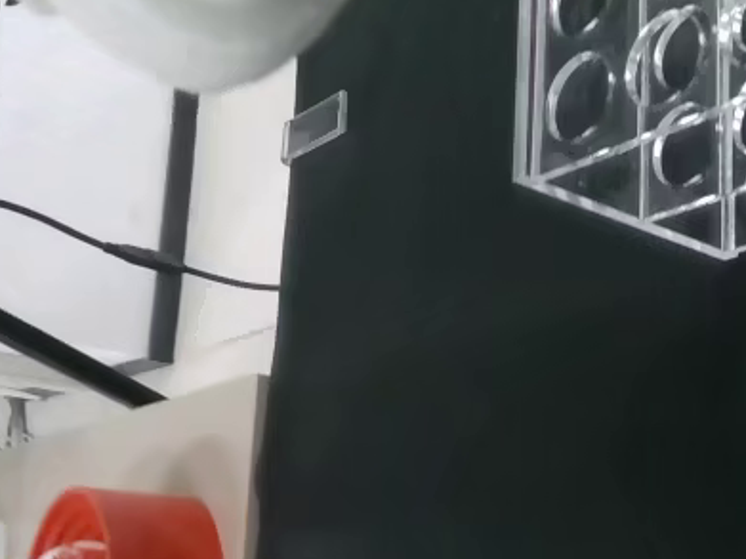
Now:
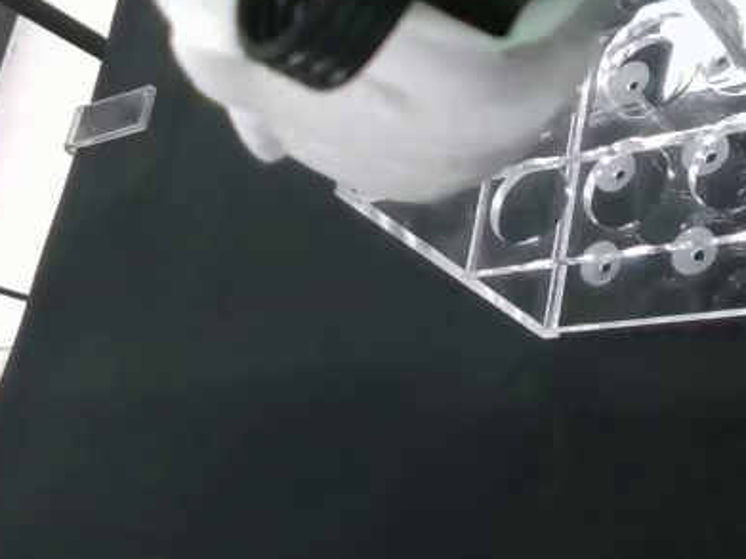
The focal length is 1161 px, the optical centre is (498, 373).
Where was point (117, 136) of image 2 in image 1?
[322, 142]
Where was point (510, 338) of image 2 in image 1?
[692, 266]
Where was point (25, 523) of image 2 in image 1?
[315, 491]
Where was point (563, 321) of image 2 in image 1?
[739, 242]
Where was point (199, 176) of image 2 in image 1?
[399, 166]
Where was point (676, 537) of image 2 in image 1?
out of view
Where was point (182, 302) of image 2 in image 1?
[406, 281]
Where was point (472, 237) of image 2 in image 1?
[640, 189]
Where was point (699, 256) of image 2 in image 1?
out of view
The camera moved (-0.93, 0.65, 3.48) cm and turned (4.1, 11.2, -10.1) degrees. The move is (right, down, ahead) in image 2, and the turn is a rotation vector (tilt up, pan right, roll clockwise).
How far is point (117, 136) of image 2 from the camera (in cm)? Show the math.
Same point in image 1: (322, 142)
Lens distortion: small
With the camera's turn undone = (322, 142) rotated by (-4.1, -11.2, 10.1) degrees = (123, 170)
Disparity in y = 170 − 136 = 34 px
Pixels from centre = 170 − 373 = -203 px
Depth = (focal length × move down − pixels from centre × move ahead) / disparity = (1161 × 0.65 − (-203) × 3.48) / 34 = (754.65 − (-706.44)) / 34 = 1461.09 / 34 = 43.0 cm
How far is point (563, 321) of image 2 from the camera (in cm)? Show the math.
Same point in image 1: (739, 242)
Lens distortion: small
With the camera's turn undone = (739, 242) rotated by (-4.1, -11.2, 10.1) degrees = (521, 351)
Disparity in x = 521 − 563 = -42 px
Pixels from centre = 521 − 498 = 23 px
Depth = (focal length × move right − pixels from centre × move ahead) / disparity = (1161 × (-0.93) − 23 × 3.48) / (-42) = (-1079.73 − 80.04) / (-42) = -1159.77 / (-42) = 27.6 cm
